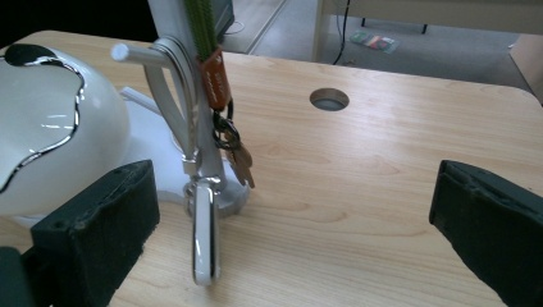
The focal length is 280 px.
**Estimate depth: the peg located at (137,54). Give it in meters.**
roughly 0.115 meters

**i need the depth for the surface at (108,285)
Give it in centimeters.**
roughly 6.3 centimeters

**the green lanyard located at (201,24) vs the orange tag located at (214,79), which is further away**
the orange tag

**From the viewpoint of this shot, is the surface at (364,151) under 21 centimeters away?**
no

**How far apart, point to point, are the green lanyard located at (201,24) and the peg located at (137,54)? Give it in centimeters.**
roughly 4.0 centimeters

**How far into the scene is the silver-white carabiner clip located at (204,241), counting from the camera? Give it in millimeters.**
roughly 180 millimeters

